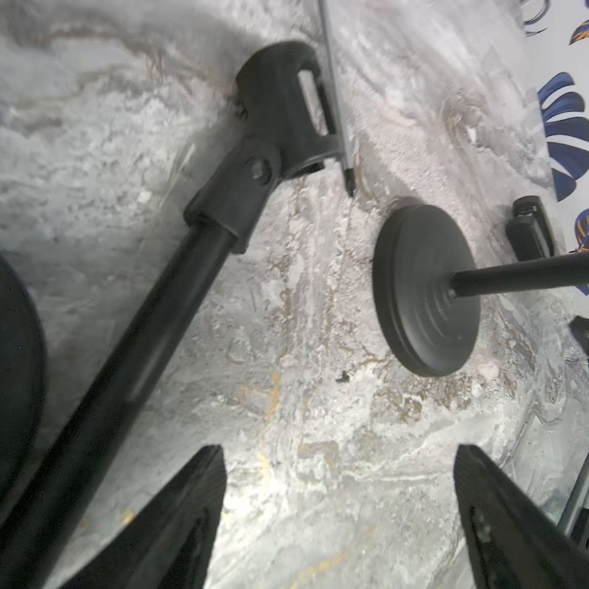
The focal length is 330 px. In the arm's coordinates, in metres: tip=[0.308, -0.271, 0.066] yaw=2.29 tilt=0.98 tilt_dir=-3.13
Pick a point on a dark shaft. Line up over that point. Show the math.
Dark shaft: pixel (46, 514)
Spot straight below the gripper: (247, 432)
Error right in the image: about -0.062 m
Error up in the image: about -0.008 m
Image right, in the arm's axes = (cos(yaw), sin(yaw)) = (cos(2.29), sin(2.29)) = (-0.659, 0.752)
Image up, in the arm's axes = (-sin(yaw), cos(yaw)) = (-0.752, -0.659)
Move = error right * image right + error up * image up = -0.062 * (-0.659, 0.752) + (-0.008) * (-0.752, -0.659) = (0.047, -0.041) m
Goal = tip + move = (0.308, -0.271) + (0.047, -0.041) = (0.355, -0.312) m
Length of the move = sqrt(0.047^2 + (-0.041)^2) = 0.062 m
Already lined up (within 0.02 m)? 0.062 >= 0.02, so no
